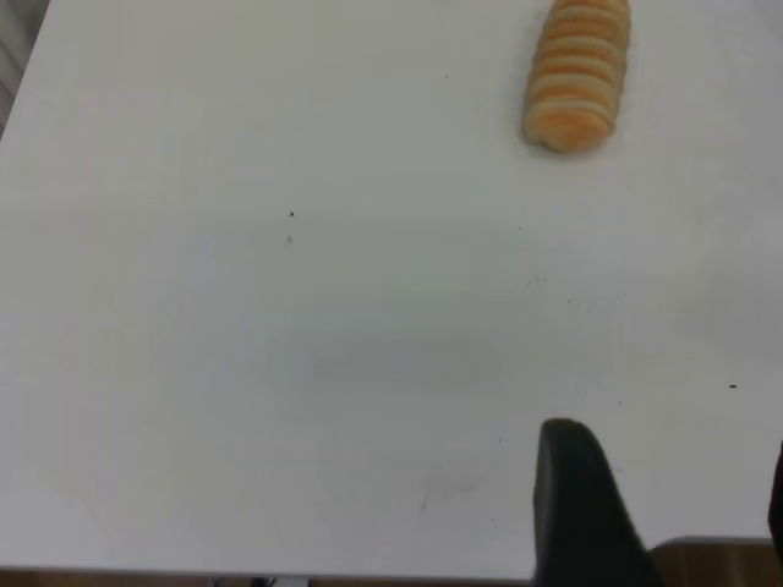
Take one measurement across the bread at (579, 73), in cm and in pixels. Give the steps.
Real span ≈ 6.5 cm
Edges: (532, 65), (624, 82)
Span in pixels = √((624 − 532)² + (82 − 65)²) = 94 px
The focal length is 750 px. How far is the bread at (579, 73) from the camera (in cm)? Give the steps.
Depth = focal length × real span ÷ span in pixels = 750 × 6.5 ÷ 94 = 51.9 cm
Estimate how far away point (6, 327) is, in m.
0.473
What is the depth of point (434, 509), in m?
0.419
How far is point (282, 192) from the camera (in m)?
0.517
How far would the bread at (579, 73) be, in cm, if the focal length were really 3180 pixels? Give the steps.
Depth = focal length × real span ÷ span in pixels = 3180 × 6.5 ÷ 94 = 219.9 cm
